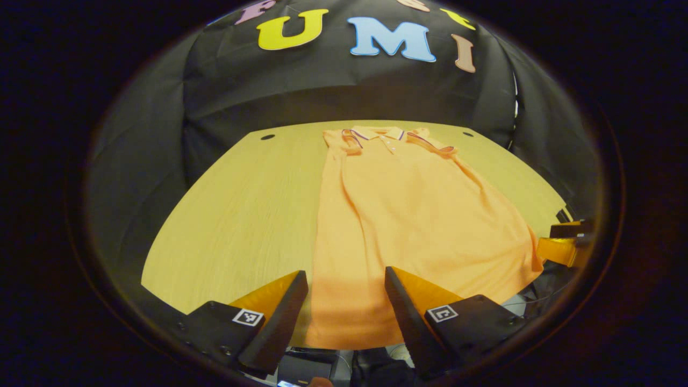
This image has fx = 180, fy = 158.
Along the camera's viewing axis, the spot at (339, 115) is 693 mm out.
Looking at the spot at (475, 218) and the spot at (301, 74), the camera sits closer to the spot at (475, 218).
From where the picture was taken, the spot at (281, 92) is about 595 mm away.
